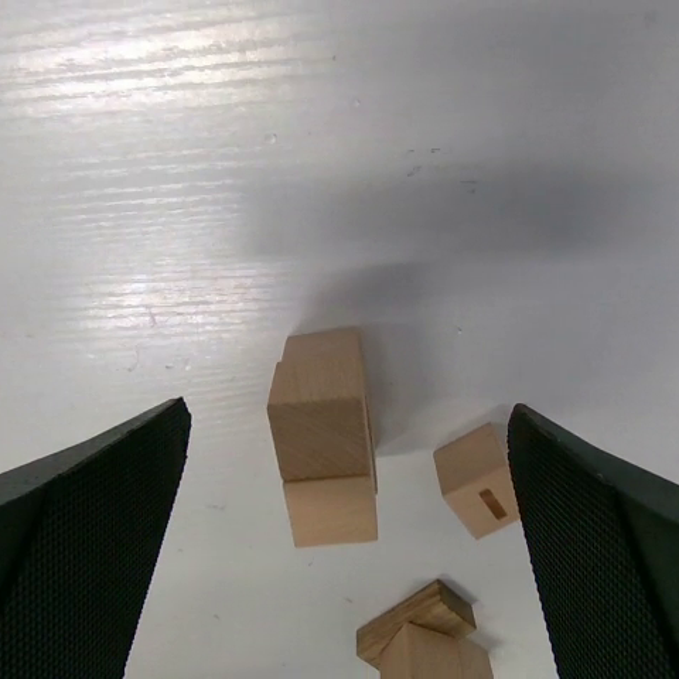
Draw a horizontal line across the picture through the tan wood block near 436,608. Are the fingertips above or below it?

above

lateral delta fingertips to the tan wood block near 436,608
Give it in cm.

4.1 to the right

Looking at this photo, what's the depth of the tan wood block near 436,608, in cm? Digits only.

27.7

